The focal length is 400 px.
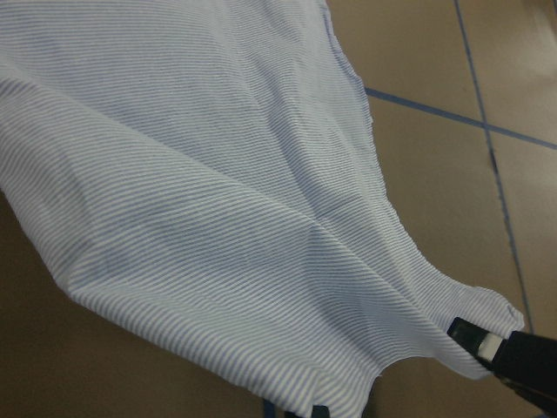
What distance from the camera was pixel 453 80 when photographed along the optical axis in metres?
0.579

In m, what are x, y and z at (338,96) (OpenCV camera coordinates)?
(0.061, -0.118, 0.415)

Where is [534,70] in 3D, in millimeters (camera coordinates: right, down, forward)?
(475, -262, 748)

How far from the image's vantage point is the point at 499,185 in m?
0.570

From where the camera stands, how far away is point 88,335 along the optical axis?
25.3cm

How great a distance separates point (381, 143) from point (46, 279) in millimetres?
350

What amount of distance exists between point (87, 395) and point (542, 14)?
1.052 metres

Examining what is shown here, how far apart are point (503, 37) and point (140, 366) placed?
0.777 meters

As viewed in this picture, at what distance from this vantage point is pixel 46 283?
248mm

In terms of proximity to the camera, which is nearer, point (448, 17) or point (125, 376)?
point (125, 376)

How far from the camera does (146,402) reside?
10.27 inches

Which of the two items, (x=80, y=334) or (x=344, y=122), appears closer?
(x=80, y=334)

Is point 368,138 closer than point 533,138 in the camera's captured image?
Yes

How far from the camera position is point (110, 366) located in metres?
0.255

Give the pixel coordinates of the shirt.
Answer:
(218, 200)

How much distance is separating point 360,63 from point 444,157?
0.160 m

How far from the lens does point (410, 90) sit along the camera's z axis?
512 millimetres

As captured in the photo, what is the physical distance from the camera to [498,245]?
0.528 metres
